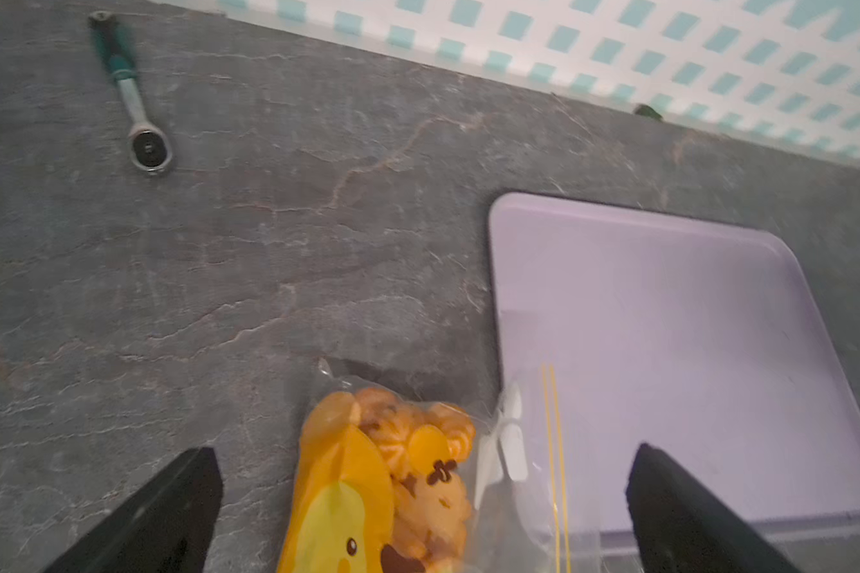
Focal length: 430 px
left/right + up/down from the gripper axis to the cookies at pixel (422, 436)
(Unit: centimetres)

right 0.2 centimetres, down 14.5 centimetres

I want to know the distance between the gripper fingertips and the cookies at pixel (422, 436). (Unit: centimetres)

19.3 centimetres

